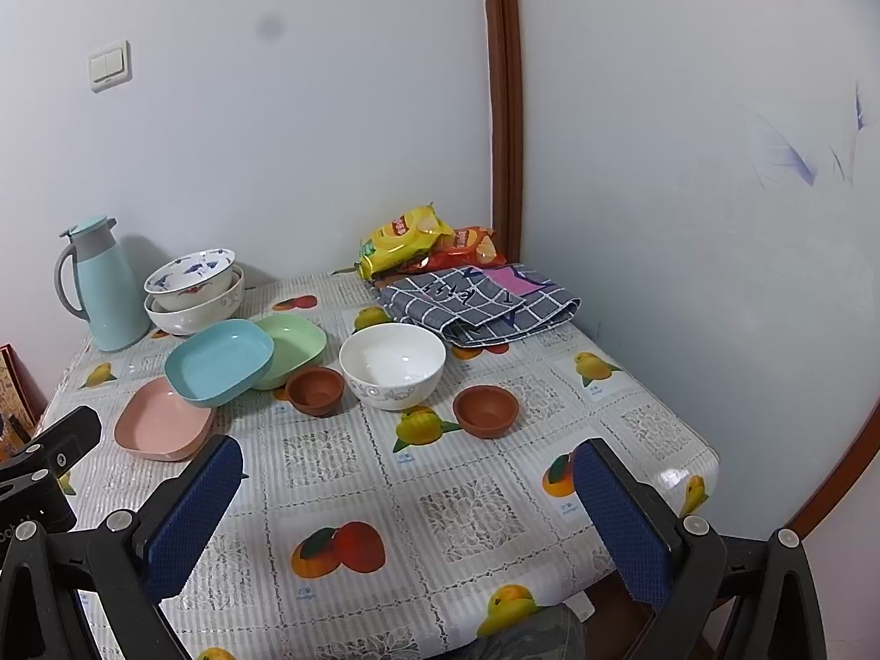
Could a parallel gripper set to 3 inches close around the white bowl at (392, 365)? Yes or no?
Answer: no
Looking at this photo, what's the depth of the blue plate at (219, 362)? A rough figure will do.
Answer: Roughly 0.47 meters.
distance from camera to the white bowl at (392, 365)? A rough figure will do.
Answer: It's about 0.49 meters away.
